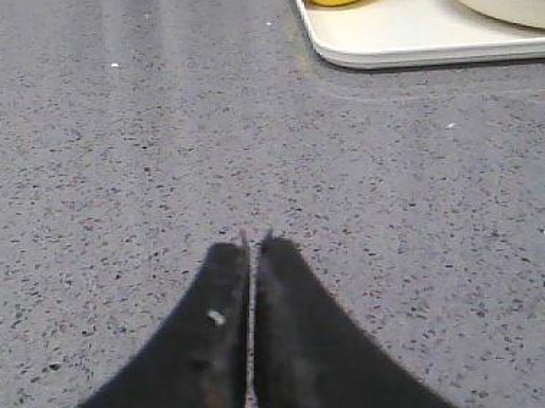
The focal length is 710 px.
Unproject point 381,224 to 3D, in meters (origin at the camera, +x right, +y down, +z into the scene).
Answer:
(0.042, 0.008, 0.277)

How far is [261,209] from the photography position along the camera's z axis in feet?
0.947

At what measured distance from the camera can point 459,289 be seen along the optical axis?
243mm

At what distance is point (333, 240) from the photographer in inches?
10.58

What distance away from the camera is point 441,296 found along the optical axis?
9.47 inches

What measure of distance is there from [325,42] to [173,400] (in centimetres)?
36.8

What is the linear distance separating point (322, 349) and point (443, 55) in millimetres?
354

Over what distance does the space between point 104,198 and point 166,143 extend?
0.053 meters

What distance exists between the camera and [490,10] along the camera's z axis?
46.2cm

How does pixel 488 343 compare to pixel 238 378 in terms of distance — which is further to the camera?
pixel 488 343

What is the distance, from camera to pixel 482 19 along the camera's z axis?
488mm

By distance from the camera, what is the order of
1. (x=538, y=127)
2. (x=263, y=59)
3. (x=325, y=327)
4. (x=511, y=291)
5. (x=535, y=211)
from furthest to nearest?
(x=263, y=59) → (x=538, y=127) → (x=535, y=211) → (x=511, y=291) → (x=325, y=327)

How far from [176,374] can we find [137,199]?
0.224 meters

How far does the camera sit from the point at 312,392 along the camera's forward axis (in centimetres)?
7.5

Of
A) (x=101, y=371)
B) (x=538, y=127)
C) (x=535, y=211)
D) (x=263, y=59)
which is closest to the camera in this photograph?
(x=101, y=371)

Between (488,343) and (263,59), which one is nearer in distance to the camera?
(488,343)

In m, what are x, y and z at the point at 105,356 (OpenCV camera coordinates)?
(-0.051, 0.046, 0.221)

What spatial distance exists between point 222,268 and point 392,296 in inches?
5.44

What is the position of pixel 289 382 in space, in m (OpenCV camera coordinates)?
(0.002, 0.020, 0.084)

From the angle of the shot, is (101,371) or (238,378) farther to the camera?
(101,371)

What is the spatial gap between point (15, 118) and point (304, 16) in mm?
207

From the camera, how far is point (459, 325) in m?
0.229

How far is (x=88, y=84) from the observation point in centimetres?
41.6
